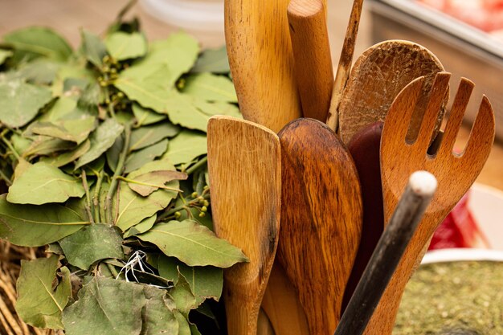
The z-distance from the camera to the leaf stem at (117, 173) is 31.1 in.
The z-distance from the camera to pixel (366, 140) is 27.0 in.
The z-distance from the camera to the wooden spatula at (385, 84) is 27.5 in.
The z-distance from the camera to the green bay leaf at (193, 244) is 28.2 in.
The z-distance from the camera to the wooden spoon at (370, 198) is 27.8 in.
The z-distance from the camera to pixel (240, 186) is 27.2 in.
